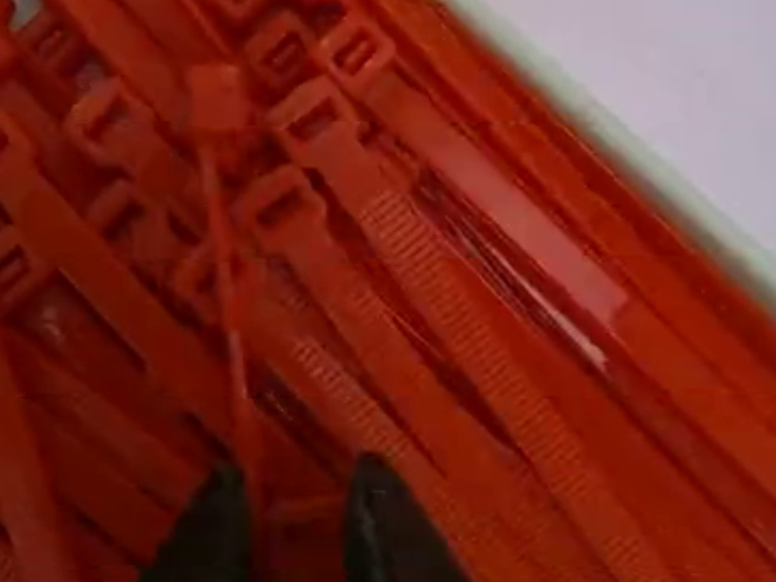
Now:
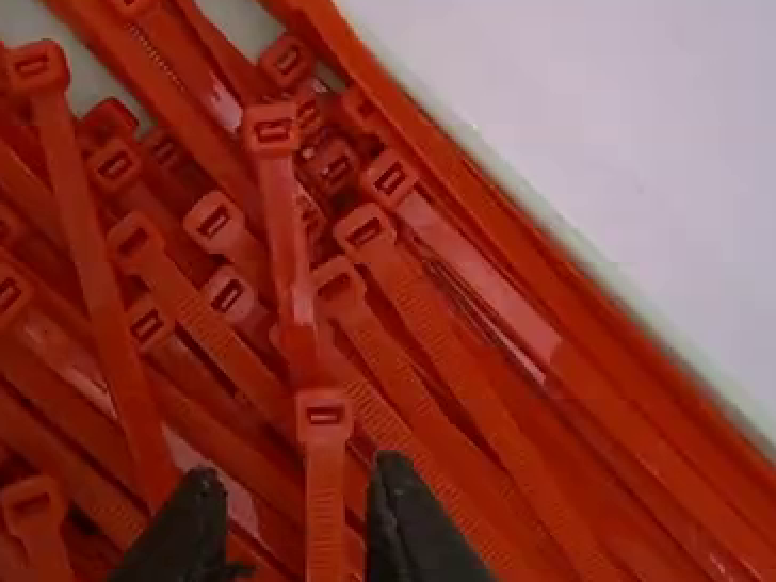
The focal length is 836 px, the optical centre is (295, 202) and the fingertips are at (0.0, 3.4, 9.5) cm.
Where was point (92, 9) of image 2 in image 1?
out of view
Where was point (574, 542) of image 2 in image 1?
[643, 573]
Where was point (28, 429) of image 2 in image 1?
out of view
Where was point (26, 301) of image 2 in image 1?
out of view
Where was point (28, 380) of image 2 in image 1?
out of view
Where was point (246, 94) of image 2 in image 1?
out of view
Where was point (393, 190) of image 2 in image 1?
[359, 69]
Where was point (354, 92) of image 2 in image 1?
out of view
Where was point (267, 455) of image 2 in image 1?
[178, 447]
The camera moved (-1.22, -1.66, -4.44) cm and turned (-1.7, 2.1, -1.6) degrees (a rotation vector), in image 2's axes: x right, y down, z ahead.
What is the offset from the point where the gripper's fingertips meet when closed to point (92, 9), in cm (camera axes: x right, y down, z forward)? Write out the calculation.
Match in image 1: out of view, so can't triangulate
Depth ≈ 14.9 cm
Right of the camera = (x − centre x) × depth / focal length = (92 − 295) × 14.9 / 836 = -3.6 cm
Down from the camera = (y − centre y) × depth / focal length = (9 − 202) × 14.9 / 836 = -3.4 cm
From the fingertips = (right, down, depth) − fingertips = (-3.6, -3.4, 14.9) − (0.0, 3.4, 9.5) = (-3.6, -6.8, 5.4) cm
Between the fingers? no
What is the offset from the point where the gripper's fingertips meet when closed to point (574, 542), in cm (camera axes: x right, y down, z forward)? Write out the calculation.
Match in image 1: (643, 573)
Lens distortion: small
Corrected for the turn = (643, 573) rotated by (1.7, -2.1, 1.6) degrees = (594, 548)
Parallax in x = 594 − 574 = 20 px
Pixels from centre = 594 − 295 = 299 px
Depth = (focal length × move right − pixels from centre × move ahead) / parallax = (836 × (-1.22) − 299 × (-4.44)) / 20 = (-1019.92 − (-1327.56)) / 20 = 307.64 / 20 = 15.4 cm
Right of the camera = (x − centre x) × depth / focal length = (574 − 295) × 15.4 / 836 = 5.1 cm
Down from the camera = (y − centre y) × depth / focal length = (542 − 202) × 15.4 / 836 = 6.3 cm
From the fingertips = (right, down, depth) − fingertips = (5.1, 6.3, 15.4) − (0.0, 3.4, 9.5) = (5.1, 2.9, 5.9) cm
Between the fingers? no
